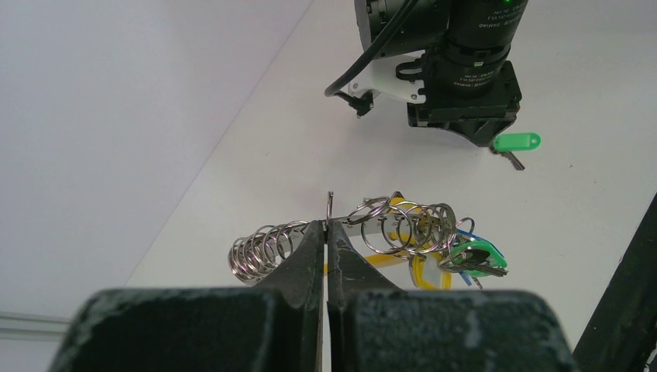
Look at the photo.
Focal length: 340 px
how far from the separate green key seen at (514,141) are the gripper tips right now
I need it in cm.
32.1
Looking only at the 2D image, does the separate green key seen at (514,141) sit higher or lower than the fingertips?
higher
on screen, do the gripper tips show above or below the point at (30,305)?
above
